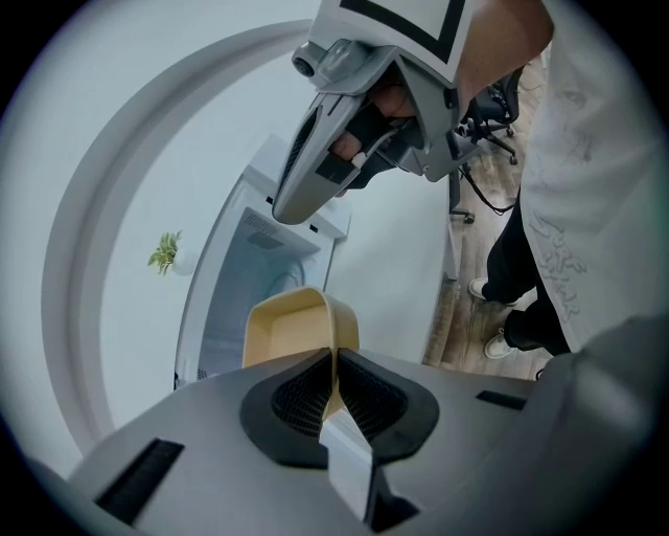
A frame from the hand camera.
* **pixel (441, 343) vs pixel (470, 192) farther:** Pixel (470, 192).
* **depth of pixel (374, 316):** 26 centimetres.
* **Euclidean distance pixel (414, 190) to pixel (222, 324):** 61 centimetres.
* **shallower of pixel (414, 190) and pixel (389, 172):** Pixel (414, 190).
